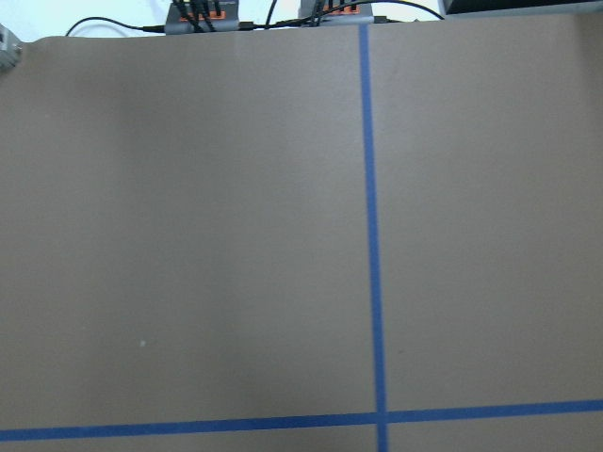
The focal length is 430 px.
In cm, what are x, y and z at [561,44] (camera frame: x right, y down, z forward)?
(27.8, -19.3, 46.5)

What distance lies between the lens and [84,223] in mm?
420

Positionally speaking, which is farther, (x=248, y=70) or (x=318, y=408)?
(x=248, y=70)

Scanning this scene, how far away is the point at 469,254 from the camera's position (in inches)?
16.71

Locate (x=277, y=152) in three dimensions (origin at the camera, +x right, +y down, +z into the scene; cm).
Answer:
(-2.4, -7.3, 43.7)

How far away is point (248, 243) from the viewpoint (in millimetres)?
421

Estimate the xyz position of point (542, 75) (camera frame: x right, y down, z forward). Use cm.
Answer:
(25.4, -15.7, 45.8)

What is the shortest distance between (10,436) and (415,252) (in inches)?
15.99

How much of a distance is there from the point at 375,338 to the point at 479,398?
0.110 m

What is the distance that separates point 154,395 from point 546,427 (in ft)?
1.185

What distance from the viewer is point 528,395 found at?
1.324 feet

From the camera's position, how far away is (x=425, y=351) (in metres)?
0.408

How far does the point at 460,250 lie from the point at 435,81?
17.9 centimetres

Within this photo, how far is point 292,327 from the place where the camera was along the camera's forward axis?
16.10 inches

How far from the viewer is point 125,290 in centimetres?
41.0

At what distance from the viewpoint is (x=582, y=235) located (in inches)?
16.95

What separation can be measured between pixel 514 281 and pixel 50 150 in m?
0.474

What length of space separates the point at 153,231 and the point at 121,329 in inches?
3.76

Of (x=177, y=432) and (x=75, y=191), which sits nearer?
(x=177, y=432)

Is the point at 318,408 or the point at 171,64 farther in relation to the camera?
the point at 171,64

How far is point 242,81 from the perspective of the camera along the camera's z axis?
0.449 metres
